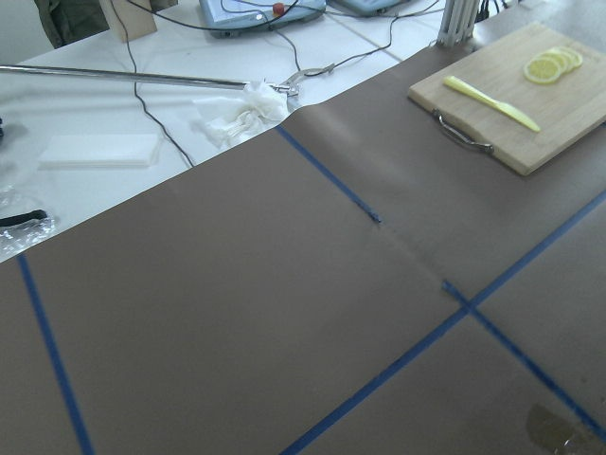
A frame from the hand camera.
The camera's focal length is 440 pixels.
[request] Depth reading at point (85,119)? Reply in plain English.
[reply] 0.891 meters from the camera.
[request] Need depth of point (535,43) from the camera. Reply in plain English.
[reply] That's 0.740 meters.
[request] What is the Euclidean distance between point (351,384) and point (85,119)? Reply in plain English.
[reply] 0.775 meters
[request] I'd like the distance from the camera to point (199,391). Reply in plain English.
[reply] Maybe 0.393 meters.
